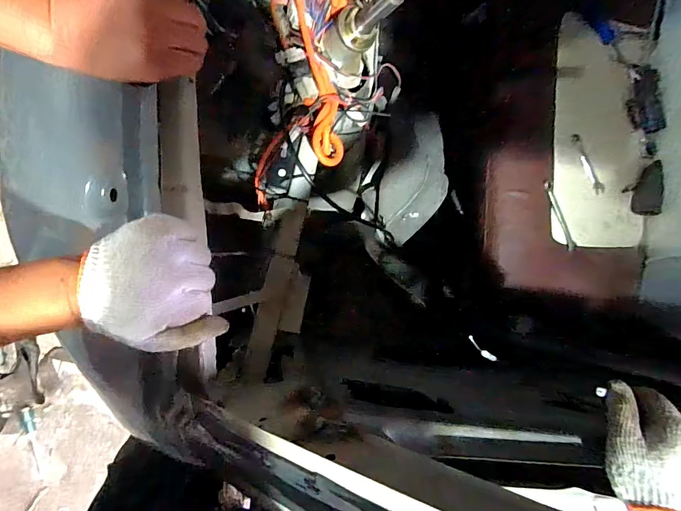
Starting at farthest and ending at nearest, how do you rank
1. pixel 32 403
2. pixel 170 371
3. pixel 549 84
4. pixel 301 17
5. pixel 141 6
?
pixel 32 403 → pixel 549 84 → pixel 301 17 → pixel 170 371 → pixel 141 6

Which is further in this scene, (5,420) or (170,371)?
(5,420)

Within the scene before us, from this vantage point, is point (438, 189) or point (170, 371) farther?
point (438, 189)

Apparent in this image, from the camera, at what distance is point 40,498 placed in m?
1.277

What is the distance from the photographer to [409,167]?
851mm

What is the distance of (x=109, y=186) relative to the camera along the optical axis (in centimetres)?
36.3

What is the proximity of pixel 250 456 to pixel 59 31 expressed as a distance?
361mm

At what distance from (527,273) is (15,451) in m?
1.668

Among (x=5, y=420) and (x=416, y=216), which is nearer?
(x=416, y=216)

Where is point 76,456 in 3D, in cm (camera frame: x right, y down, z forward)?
(-91.2, 69.4, 129.5)

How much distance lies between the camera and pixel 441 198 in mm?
876

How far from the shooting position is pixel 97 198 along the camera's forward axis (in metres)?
0.365

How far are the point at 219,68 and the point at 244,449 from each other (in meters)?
0.587

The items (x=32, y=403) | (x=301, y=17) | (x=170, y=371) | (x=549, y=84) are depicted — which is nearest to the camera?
(x=170, y=371)

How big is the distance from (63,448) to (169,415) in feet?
4.383

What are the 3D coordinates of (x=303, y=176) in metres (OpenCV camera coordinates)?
(-0.054, -0.113, 0.546)

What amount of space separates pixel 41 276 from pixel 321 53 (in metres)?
0.479

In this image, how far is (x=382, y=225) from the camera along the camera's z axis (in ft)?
2.825

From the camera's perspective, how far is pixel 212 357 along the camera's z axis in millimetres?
370

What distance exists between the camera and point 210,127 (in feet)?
2.182

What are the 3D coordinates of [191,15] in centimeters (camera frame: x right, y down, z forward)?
(-13.7, -21.9, 34.7)

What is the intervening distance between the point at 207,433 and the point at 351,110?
48.5 centimetres

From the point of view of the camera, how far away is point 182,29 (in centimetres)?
34.1
